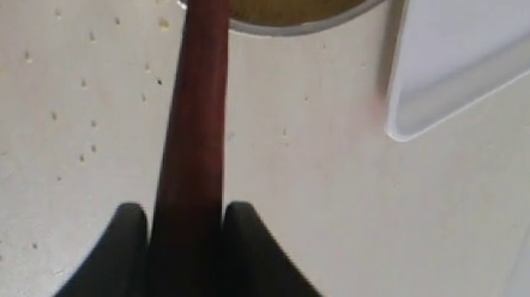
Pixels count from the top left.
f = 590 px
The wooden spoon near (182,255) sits 0.017 m from the gripper's fingertips.
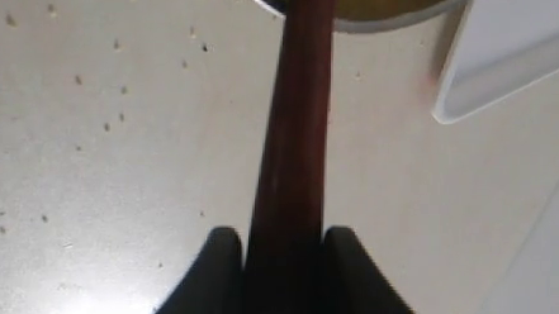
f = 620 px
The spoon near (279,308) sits 0.017 m from the gripper's fingertips.
